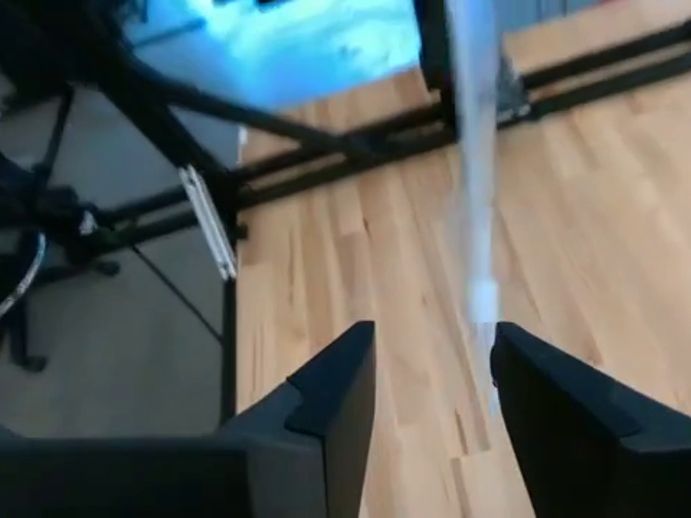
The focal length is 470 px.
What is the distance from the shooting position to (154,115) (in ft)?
1.807

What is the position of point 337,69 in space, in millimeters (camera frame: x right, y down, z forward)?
(-30, -821, 2030)

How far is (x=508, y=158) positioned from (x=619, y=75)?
0.626ft

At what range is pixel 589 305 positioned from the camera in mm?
469

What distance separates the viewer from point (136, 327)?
164.8 cm

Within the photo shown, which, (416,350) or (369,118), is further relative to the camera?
(369,118)

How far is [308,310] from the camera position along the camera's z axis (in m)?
0.582

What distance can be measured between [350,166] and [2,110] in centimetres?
278.3

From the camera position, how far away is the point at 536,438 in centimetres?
7.9

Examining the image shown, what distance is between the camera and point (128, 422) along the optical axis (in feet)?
4.830

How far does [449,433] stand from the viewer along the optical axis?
456 millimetres

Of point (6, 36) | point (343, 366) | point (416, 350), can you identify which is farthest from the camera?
point (6, 36)

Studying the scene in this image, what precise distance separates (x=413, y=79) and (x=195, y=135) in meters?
0.335

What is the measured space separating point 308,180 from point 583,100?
0.393 meters

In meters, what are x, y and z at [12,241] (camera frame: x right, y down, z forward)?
(-1.262, -0.068, 1.904)

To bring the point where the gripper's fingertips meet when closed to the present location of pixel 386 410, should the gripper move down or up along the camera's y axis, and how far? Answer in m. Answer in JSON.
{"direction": "down", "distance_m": 0.142}

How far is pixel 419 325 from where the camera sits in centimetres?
52.3

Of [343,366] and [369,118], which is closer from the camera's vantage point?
[343,366]

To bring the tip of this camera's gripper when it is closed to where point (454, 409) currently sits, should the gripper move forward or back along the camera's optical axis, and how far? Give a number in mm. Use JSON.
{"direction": "forward", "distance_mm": 359}

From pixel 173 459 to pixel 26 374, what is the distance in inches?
79.43

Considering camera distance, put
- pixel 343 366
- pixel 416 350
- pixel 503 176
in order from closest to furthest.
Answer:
pixel 343 366, pixel 416 350, pixel 503 176

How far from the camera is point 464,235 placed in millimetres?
559

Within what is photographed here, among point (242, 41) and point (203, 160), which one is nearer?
point (203, 160)

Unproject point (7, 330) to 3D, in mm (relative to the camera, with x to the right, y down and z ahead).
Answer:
(-1195, 254, 1781)

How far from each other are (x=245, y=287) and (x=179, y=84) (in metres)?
0.256

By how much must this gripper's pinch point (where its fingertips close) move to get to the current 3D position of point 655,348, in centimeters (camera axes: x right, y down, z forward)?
(28.4, 7.0, 32.0)

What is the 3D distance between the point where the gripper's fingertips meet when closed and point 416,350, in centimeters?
41.5
